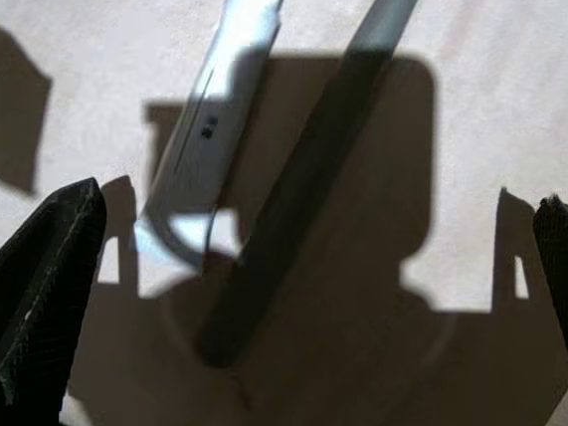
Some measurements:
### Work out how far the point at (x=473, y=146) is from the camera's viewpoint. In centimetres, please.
15.2 centimetres

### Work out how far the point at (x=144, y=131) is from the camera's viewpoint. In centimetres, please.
14.9 centimetres

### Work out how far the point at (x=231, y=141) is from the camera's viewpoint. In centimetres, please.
14.3 centimetres

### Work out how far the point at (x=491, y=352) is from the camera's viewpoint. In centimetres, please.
15.8 centimetres

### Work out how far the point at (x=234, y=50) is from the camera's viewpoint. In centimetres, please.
13.7 centimetres

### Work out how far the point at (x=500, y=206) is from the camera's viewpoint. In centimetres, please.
15.4 centimetres

